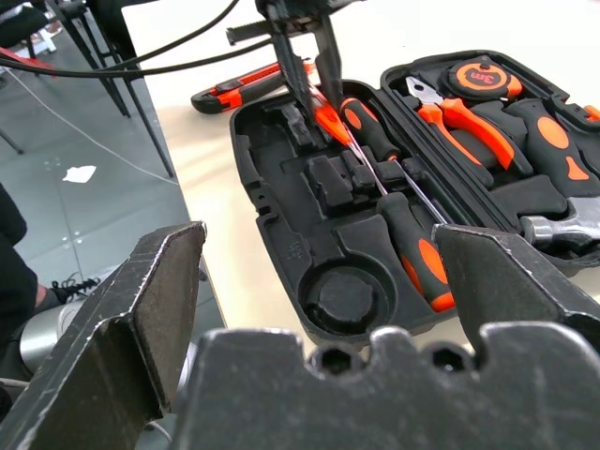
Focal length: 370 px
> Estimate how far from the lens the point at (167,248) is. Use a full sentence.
The camera is separated from the point at (167,248) by 7.3 cm.
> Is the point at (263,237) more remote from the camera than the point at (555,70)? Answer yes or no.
No
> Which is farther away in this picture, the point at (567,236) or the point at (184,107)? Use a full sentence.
Depth comparison of the point at (567,236) and the point at (184,107): the farther is the point at (184,107).
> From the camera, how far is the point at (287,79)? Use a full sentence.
The point at (287,79) has a depth from the camera of 30.1 cm.
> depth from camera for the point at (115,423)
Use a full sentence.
The z-distance from the camera to the point at (115,423) is 6.0 cm.
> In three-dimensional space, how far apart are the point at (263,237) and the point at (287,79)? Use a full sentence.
Measured in 3D, the distance from the point at (263,237) to the point at (287,79) is 13.7 cm.
